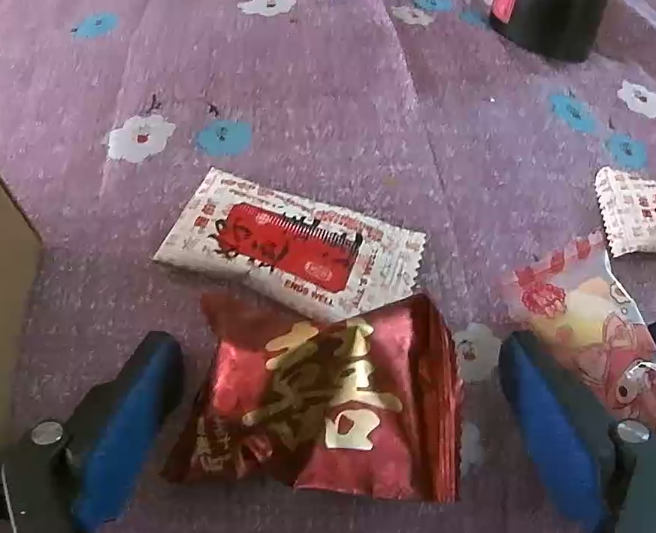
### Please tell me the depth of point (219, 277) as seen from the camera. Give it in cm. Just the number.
12.7

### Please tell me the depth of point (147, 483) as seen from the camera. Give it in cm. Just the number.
10.5

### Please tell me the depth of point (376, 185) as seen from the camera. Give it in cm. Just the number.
14.9

